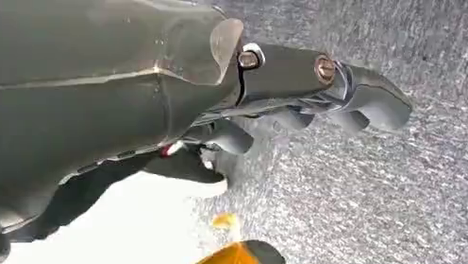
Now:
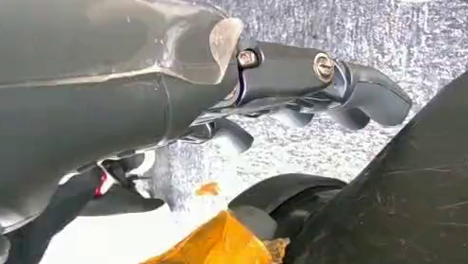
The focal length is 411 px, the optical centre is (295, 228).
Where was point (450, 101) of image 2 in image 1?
out of view
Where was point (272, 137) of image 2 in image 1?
[346, 146]
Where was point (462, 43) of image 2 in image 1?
out of view
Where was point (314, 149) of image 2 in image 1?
[386, 173]
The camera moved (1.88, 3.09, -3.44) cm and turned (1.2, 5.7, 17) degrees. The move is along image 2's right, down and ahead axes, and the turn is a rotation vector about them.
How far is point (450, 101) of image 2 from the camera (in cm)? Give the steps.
Match in image 1: out of view, so can't triangulate
Depth by eye ≈ 14.2 cm
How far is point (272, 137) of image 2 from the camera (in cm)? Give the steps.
Match in image 1: (346, 146)
Lens distortion: small
Without the rotation = (346, 146) rotated by (-1.2, -5.7, -17) degrees = (281, 150)
Parallax in y = 150 − 137 = 13 px
Pixels from centre = 150 − 228 = -78 px
Depth = (focal length × move down − pixels from centre × move ahead) / parallax = (411 × 3.09 − (-78) × (-3.44)) / 13 = (1269.99 − 268.32) / 13 = 1001.67 / 13 = 77.1 cm
